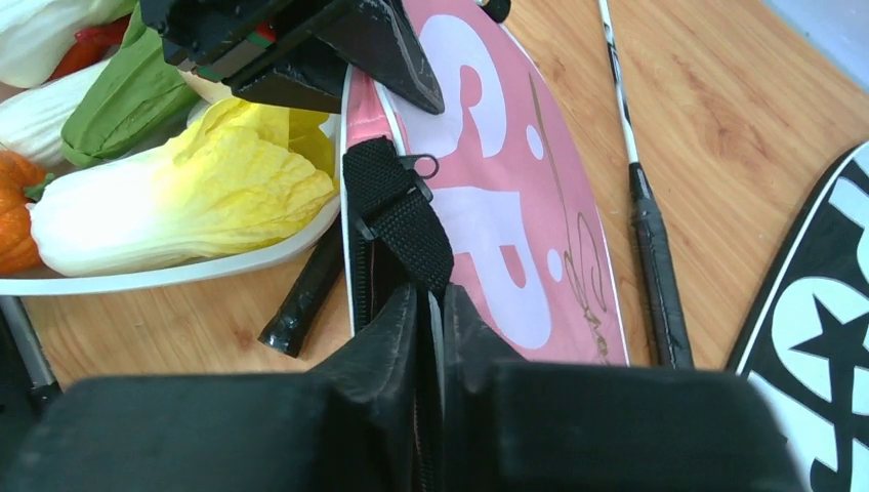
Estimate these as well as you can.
If the end effector travels 1 inch straight along where it's pointed, does it stop short of the pink bag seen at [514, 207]? Answer yes or no.
yes
Would lining up on the pink bag mean heading right? Answer yes or no.
yes
Hey, is the black strap seen at [394, 215] within 0.6 inches of your fingertips right now? Answer yes or no.
no
